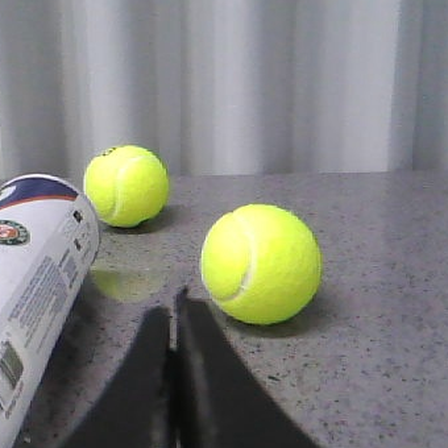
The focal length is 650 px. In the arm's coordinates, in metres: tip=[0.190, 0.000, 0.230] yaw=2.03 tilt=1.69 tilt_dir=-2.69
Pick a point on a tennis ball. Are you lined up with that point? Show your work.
Tennis ball: at (262, 256)
Where the gripper would land if lowered vertically: below the image
Gap right in the image ≈ 0.044 m
Gap up in the image ≈ 0.208 m
Image right, in the arm's axes = (cos(yaw), sin(yaw)) = (cos(2.03), sin(2.03)) = (-0.443, 0.896)
Image up, in the arm's axes = (-sin(yaw), cos(yaw)) = (-0.896, -0.443)
Move = gap right × image right + gap up × image up = 0.044 × (-0.443, 0.896) + 0.208 × (-0.896, -0.443) = (-0.206, -0.053) m
New position = tip + move = (0.190, 0.000) + (-0.206, -0.053) = (-0.016, -0.053) m
Length of the move = √((-0.206)² + (-0.053)²) = 0.213 m
Lined up (within 0.02 m)? 0.213 ≥ 0.02, so no
